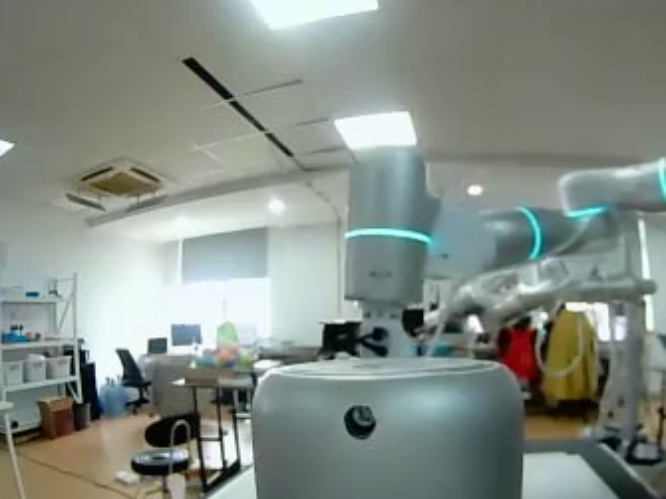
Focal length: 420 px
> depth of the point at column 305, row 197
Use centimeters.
487.4 centimeters
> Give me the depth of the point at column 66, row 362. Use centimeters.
412.9 centimeters
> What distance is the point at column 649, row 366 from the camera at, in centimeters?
197.6 centimeters
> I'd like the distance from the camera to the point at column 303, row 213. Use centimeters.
533.1 centimeters
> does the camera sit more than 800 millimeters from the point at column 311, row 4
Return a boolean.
True
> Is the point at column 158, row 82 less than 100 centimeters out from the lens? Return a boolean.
False
